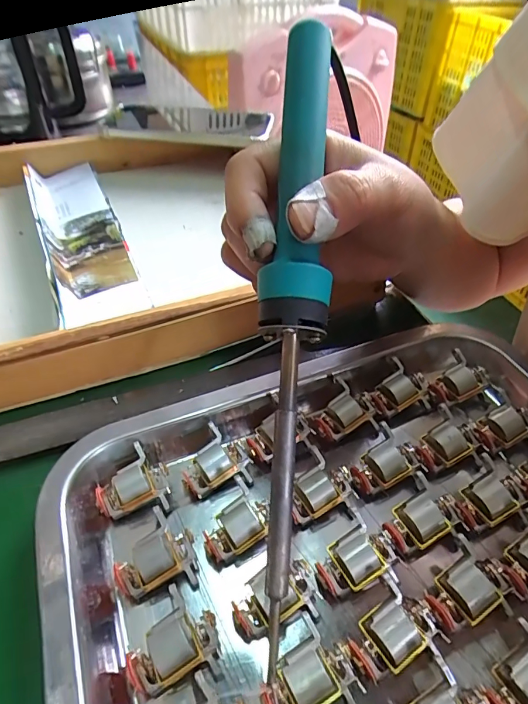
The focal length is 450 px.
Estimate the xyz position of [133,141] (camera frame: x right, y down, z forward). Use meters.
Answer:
(-0.128, -0.207, 0.439)

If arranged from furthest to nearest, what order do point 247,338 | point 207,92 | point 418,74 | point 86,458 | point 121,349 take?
point 418,74
point 207,92
point 247,338
point 121,349
point 86,458

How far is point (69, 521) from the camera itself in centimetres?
19.1

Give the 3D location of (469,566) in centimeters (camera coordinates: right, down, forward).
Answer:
(8.1, 8.4, 17.6)

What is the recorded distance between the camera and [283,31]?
64.6 cm

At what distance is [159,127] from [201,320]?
3.457ft

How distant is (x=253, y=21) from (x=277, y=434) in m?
1.124

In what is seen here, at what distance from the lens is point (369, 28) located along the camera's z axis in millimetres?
699

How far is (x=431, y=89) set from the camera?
1.707 metres

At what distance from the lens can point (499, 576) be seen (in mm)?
177

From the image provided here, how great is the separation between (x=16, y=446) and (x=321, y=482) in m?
0.154

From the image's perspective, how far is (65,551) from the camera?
18.0 cm

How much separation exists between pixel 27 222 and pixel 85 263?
0.090m

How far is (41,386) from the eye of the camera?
0.245 m

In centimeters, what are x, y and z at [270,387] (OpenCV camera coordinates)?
(0.4, 1.9, 23.8)

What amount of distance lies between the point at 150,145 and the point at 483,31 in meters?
1.529

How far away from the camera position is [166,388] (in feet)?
0.829

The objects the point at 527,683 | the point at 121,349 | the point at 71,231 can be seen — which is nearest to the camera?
the point at 527,683

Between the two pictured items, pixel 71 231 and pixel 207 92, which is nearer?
pixel 71 231

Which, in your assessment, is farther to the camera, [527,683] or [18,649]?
[18,649]

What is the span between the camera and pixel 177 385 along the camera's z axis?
0.255 meters

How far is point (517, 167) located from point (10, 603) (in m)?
0.306

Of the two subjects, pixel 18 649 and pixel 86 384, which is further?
pixel 86 384
